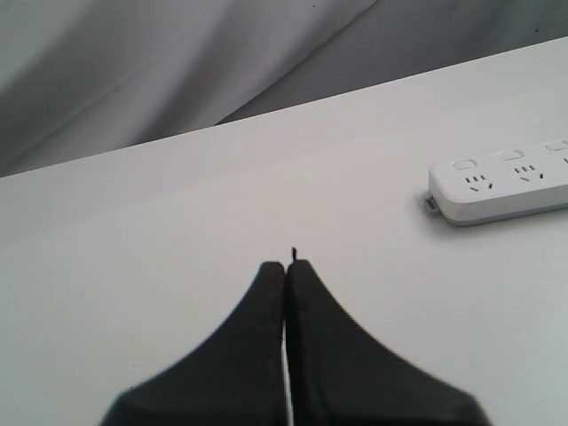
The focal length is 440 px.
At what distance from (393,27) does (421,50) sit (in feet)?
0.309

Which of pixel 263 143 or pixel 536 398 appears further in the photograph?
pixel 263 143

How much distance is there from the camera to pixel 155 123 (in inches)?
39.86

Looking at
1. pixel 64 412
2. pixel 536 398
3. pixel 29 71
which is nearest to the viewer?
pixel 536 398

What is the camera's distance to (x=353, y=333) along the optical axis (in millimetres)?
83

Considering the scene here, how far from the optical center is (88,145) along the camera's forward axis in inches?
39.91

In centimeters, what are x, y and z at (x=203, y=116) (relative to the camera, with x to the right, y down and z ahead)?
(-18.5, -18.0, 102.6)

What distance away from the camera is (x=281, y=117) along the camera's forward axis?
668 millimetres

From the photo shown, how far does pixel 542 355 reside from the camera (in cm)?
27.3

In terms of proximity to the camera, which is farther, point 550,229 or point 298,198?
point 298,198

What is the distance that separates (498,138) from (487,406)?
0.314 meters

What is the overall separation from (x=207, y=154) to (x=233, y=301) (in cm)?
29.7

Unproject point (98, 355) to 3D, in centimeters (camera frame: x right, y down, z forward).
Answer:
(-14.8, 13.0, 35.4)

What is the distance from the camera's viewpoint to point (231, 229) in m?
0.454

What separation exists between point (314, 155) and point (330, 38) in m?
0.528

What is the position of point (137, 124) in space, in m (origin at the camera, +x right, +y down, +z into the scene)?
(-0.333, -0.157, 1.005)

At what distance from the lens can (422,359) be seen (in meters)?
0.288

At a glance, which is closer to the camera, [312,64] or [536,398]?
[536,398]

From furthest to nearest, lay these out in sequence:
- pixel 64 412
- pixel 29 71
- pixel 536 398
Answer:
pixel 29 71
pixel 64 412
pixel 536 398

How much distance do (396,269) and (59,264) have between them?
0.356 m

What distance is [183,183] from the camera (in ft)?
1.854

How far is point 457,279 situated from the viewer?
33.5cm

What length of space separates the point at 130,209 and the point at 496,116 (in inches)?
17.95
